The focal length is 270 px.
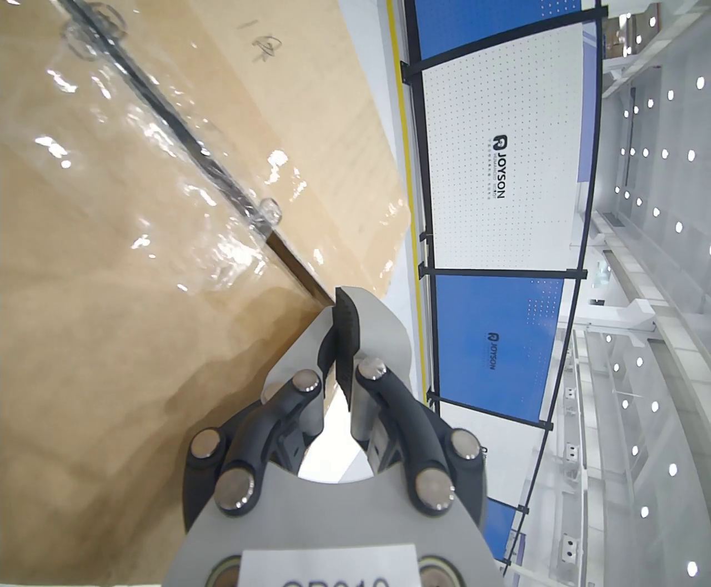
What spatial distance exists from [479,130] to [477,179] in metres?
0.325

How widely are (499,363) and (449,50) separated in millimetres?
2487

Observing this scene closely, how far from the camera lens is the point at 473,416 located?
9.337ft

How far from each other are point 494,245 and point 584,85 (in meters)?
1.098

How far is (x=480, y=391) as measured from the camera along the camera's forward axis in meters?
2.690

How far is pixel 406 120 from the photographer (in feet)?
6.333

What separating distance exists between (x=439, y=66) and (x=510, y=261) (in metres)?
1.499

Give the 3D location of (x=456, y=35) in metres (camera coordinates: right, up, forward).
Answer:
(0.754, 1.754, 1.610)

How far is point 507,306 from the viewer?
86.46 inches

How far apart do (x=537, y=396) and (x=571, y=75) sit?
2401mm

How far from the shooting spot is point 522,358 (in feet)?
7.547

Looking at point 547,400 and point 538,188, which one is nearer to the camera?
point 538,188

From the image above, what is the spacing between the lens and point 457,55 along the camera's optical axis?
166.2 centimetres

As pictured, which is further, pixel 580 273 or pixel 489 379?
pixel 489 379

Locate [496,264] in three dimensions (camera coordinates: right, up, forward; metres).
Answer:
(1.224, 0.287, 2.107)

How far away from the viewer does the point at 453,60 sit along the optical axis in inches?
66.35

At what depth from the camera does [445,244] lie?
7.518 feet

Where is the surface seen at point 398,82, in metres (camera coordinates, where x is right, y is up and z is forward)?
(0.396, 1.534, 1.796)

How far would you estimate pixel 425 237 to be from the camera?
236.9cm

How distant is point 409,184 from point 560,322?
157.9cm

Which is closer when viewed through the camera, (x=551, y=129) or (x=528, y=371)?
(x=551, y=129)
